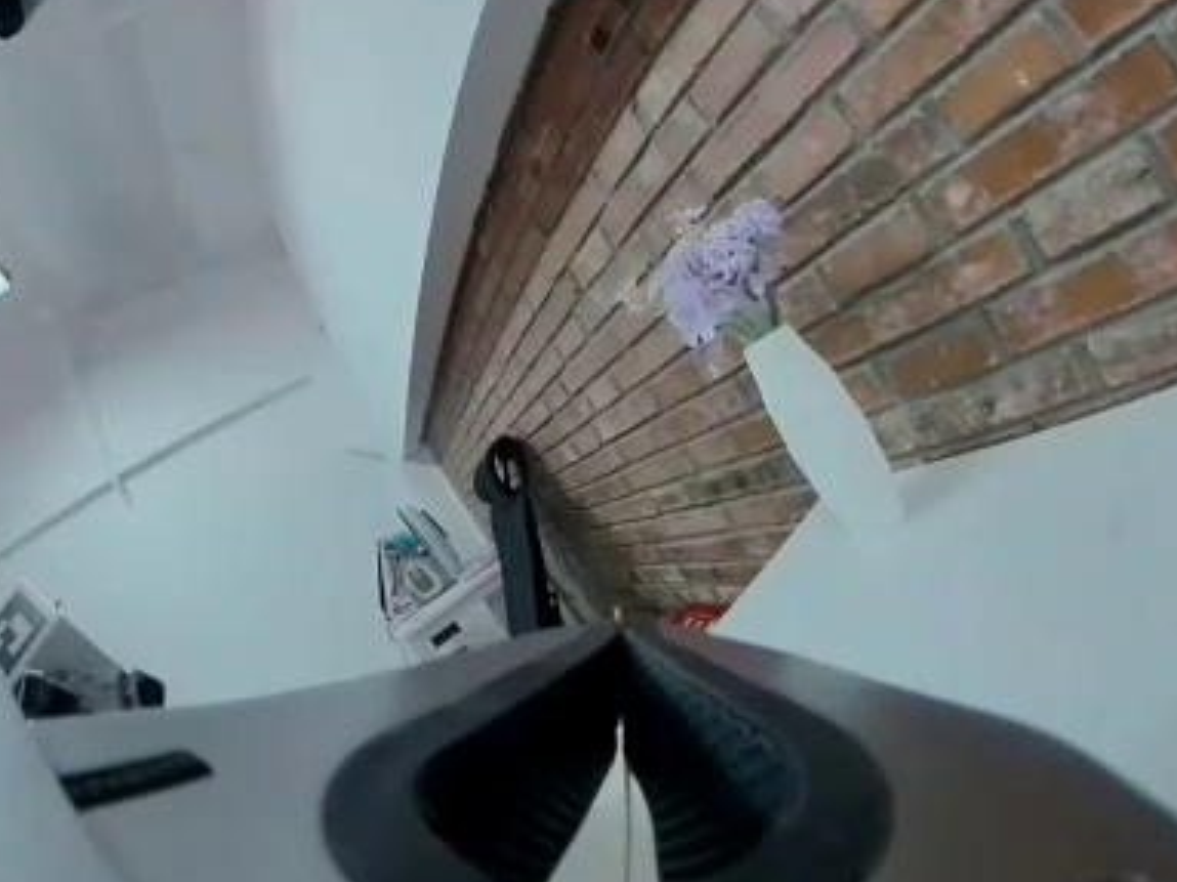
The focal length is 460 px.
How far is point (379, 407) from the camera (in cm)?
212.9
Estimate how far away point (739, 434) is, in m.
0.663
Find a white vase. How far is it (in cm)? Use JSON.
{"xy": [831, 441], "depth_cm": 38.9}
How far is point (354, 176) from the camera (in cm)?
97.7
